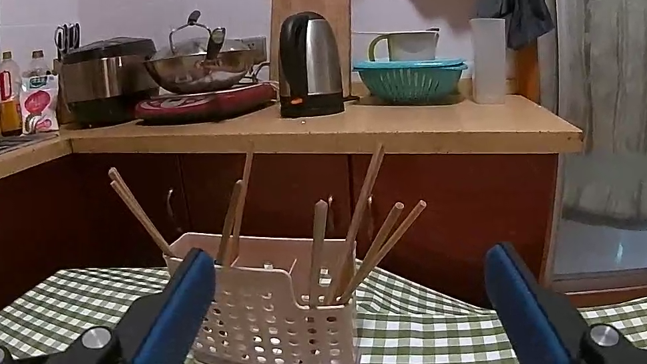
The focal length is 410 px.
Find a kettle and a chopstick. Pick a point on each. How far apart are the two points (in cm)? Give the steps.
Kettle: pixel (310, 70), depth ≈ 87.4 cm
Chopstick: pixel (376, 257), depth ≈ 31.6 cm
Difference in the image plane ≈ 27.3 cm
Depth difference = 87.4 - 31.6 = 55.8 cm
Straight-line distance = √(difference in the image plane² + depth difference²) = √(27.3² + 55.8²) = 62.1 cm
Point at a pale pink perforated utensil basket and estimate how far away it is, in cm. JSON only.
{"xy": [262, 332], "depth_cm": 35.9}
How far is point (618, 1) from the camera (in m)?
1.251
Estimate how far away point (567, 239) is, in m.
1.493
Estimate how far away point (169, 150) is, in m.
0.792
